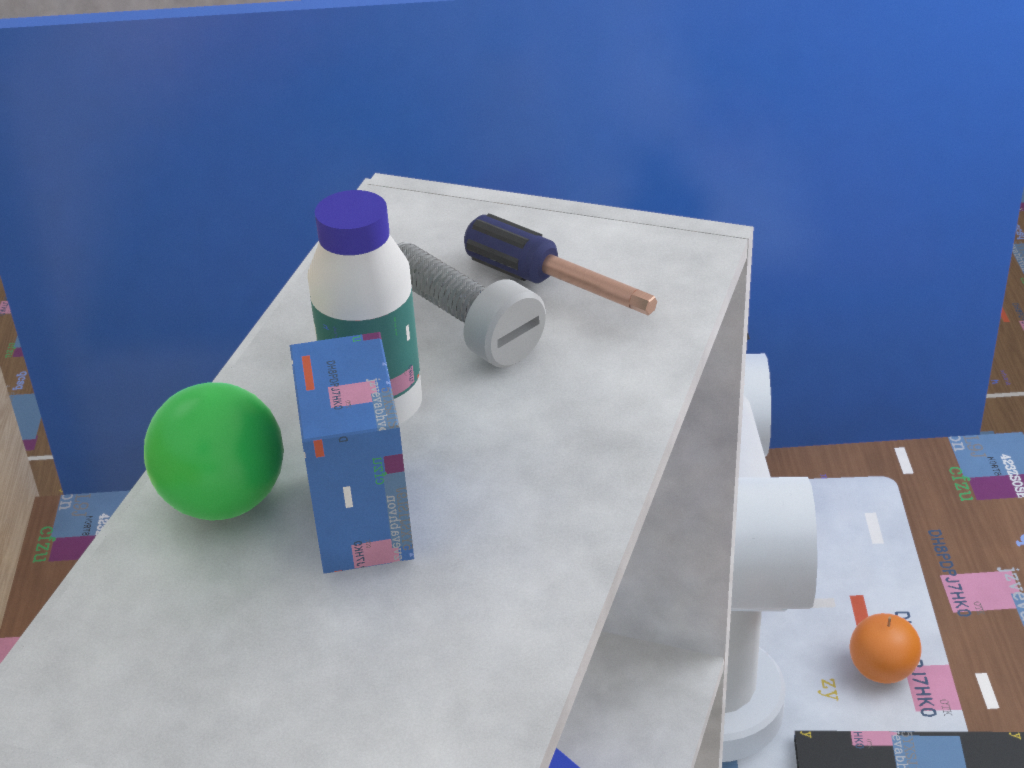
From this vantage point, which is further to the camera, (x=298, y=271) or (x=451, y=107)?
(x=451, y=107)

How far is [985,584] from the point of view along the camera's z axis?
1511 mm

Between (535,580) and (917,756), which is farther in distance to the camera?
(917,756)

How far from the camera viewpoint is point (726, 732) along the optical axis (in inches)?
52.90

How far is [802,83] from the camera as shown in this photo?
1.570 metres

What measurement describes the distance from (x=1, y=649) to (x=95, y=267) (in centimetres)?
39.9

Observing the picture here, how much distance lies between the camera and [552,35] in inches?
60.05

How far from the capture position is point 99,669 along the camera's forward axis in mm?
620

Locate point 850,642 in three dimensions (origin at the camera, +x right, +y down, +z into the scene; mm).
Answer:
(294, 224, 1419)

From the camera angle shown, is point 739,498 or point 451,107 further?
point 451,107

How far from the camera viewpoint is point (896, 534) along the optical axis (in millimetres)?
1565

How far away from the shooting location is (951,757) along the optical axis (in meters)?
1.343

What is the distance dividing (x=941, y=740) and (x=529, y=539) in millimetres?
809

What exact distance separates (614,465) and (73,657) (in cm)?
23.5

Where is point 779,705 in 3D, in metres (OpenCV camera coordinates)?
(0.224, 0.269, 1.366)

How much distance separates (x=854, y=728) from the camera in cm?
138.5

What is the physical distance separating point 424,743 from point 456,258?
1.012ft
